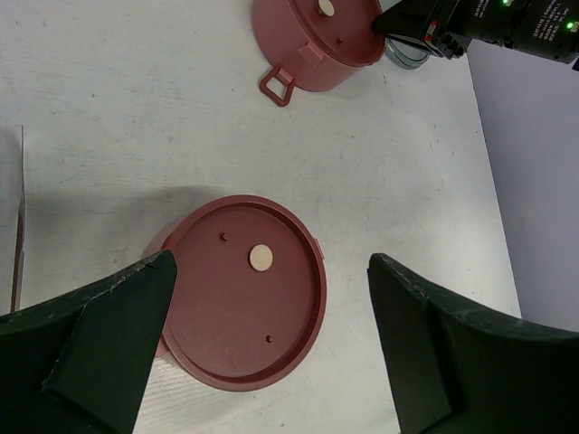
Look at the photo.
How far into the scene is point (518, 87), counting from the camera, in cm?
66.1
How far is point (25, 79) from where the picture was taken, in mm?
266
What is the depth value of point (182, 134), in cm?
33.0
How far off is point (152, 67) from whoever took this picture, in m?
0.325
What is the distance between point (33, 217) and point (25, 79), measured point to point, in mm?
107
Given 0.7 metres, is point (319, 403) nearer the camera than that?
Yes.
